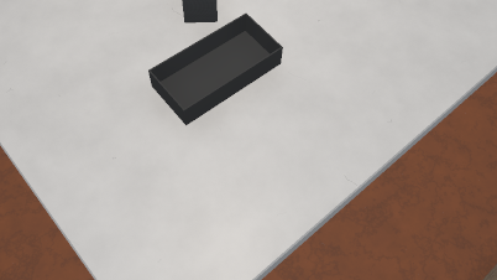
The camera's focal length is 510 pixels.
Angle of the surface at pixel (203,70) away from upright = 90°
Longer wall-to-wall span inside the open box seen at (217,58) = 15 centimeters
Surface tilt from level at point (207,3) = 90°
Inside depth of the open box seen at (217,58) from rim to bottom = 3 centimeters
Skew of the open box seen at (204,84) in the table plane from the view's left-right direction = 39°
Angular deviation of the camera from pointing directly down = 29°
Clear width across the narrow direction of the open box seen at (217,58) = 7 centimeters
